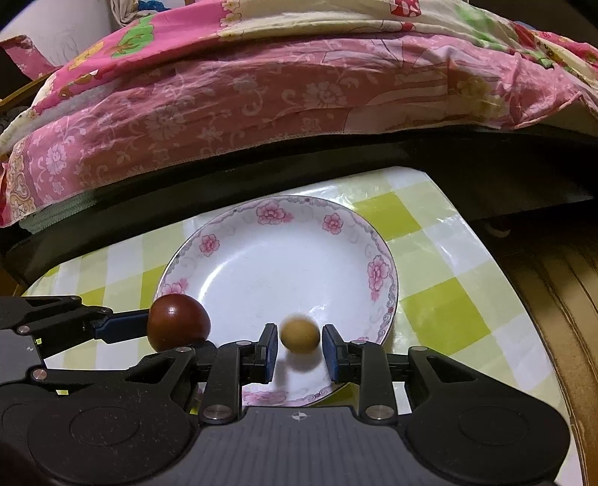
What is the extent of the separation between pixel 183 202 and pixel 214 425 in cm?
27.9

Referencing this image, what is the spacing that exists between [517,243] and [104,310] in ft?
2.628

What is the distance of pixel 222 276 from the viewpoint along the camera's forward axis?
0.233m

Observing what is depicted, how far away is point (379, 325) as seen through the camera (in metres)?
0.159

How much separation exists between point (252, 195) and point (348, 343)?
226 mm

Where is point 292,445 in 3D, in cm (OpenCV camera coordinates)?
(-0.2, 3.6, 4.7)

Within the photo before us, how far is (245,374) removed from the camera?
9.4 centimetres

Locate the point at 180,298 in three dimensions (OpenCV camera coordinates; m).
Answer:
(-0.071, 0.020, 0.151)

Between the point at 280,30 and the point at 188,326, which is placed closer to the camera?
the point at 188,326

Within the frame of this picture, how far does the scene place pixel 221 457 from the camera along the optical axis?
0.041m

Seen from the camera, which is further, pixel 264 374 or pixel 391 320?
pixel 391 320

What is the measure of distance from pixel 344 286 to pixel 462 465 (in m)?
0.173

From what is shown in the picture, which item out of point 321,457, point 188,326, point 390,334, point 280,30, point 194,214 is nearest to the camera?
point 321,457

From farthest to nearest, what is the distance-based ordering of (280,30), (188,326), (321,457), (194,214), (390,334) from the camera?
(194,214) → (280,30) → (390,334) → (188,326) → (321,457)

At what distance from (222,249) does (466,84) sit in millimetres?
323

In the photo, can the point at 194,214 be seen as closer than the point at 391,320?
No

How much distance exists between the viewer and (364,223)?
20.7 cm

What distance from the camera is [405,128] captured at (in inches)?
10.44

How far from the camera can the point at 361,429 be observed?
0.051 m

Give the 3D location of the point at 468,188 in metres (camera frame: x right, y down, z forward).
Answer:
(0.234, -0.105, 0.328)

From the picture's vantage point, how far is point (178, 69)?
0.712 feet

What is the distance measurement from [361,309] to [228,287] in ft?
0.362

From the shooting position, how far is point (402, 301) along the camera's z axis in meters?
0.199
